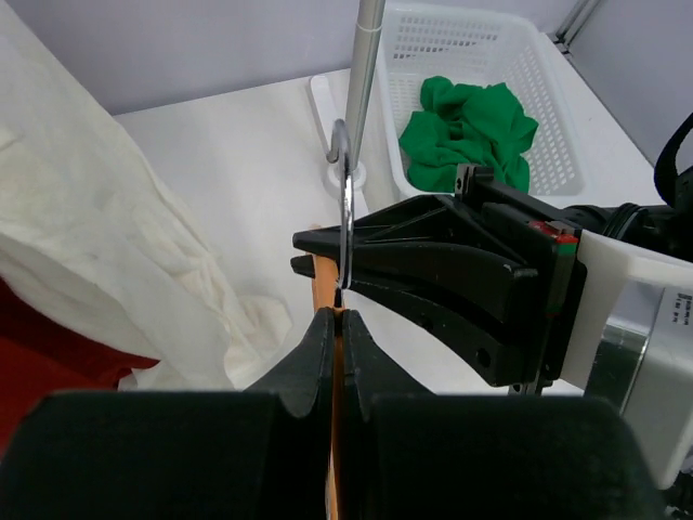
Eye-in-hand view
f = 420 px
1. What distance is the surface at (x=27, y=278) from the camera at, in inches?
Maybe 7.4 in.
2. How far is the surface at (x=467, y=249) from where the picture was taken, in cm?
The depth is 16.1 cm.
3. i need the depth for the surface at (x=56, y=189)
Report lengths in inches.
Maybe 5.6 in.
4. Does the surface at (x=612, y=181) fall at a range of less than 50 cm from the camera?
no
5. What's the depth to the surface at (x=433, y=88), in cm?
Looks like 65.7 cm.
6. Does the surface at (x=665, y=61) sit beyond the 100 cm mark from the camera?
no
